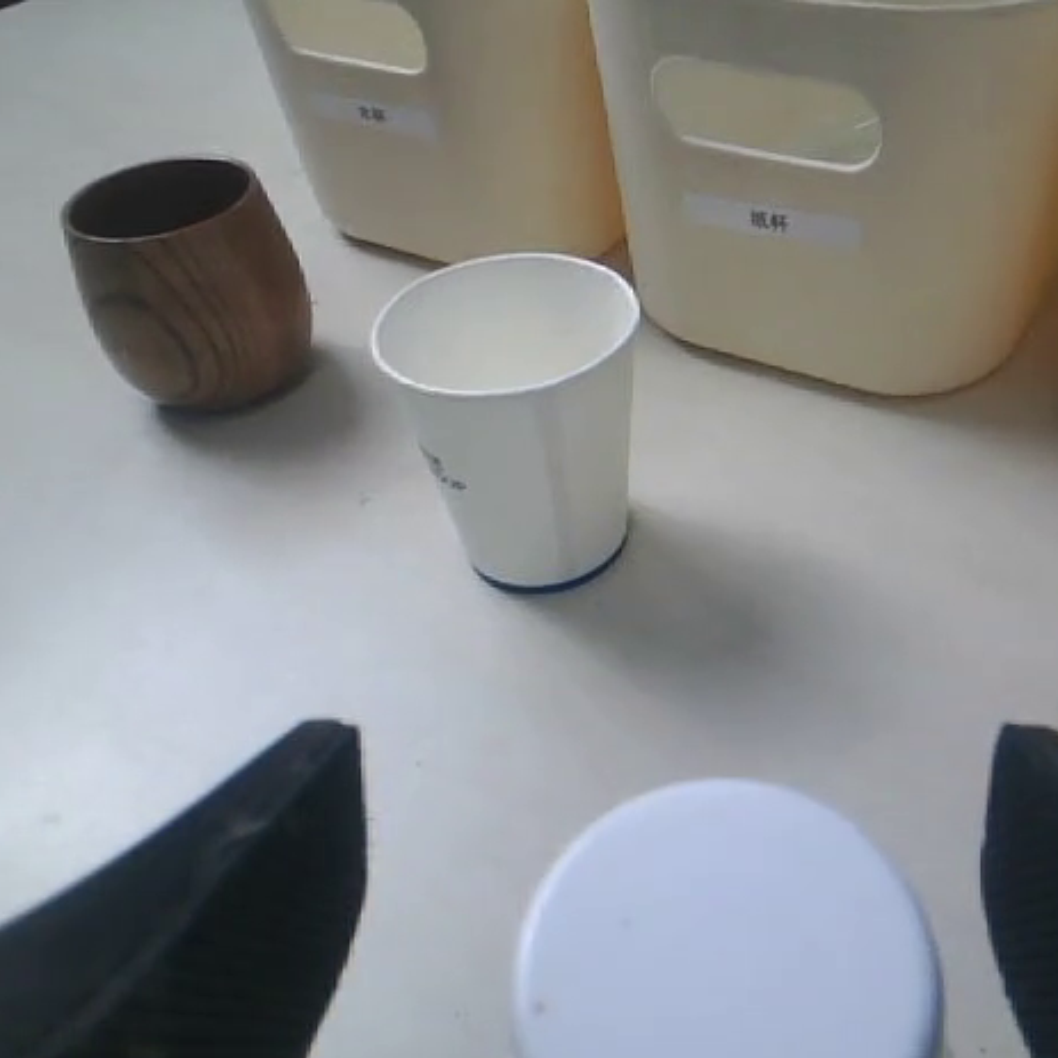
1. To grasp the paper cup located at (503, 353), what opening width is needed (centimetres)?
6.0 cm
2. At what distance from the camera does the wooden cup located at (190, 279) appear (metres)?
0.381 m
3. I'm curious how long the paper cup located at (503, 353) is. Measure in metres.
0.101 m
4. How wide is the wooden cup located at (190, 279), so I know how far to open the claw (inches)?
2.8 in
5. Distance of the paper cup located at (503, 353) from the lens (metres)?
0.354 m
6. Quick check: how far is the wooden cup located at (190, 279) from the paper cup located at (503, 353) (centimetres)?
11.6 cm
